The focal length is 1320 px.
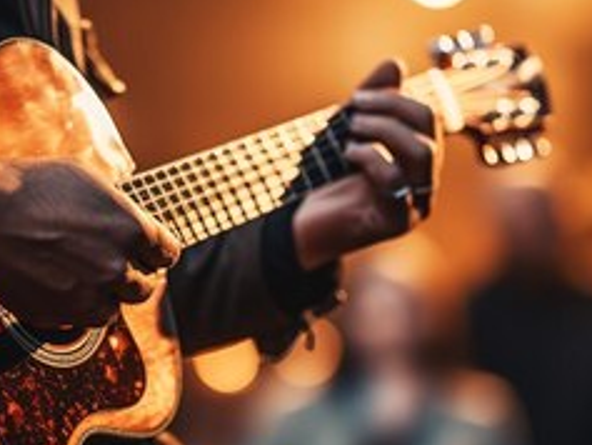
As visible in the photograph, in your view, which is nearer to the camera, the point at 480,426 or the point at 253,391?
the point at 480,426

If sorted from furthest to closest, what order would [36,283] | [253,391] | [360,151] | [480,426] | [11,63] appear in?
[253,391]
[480,426]
[360,151]
[11,63]
[36,283]

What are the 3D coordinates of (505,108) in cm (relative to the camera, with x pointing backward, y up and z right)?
(-229, 19, 35)

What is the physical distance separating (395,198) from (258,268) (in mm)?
232

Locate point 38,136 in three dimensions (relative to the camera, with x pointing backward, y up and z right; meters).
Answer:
(-1.57, 0.10, -0.31)

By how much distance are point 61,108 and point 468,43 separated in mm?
908

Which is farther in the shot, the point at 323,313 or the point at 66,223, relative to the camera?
the point at 323,313

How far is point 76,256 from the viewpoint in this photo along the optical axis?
1344 mm

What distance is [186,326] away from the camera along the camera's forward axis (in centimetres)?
202

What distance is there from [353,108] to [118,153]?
0.47 metres

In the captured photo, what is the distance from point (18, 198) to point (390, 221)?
80 cm

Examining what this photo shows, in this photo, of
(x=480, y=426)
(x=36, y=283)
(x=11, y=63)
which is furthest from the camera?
(x=480, y=426)

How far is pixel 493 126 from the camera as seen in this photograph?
7.49 feet

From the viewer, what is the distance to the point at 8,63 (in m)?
1.58

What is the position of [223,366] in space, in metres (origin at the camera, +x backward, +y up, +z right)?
(-8.65, -0.94, -0.47)

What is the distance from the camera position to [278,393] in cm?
714

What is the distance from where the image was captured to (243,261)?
2.03 metres

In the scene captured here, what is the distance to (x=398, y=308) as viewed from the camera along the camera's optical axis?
484cm

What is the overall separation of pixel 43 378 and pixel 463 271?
358 inches

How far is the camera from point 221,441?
26.1 feet

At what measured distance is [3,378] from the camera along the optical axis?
1403 mm

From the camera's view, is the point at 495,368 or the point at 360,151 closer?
the point at 360,151

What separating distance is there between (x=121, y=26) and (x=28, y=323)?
267 inches
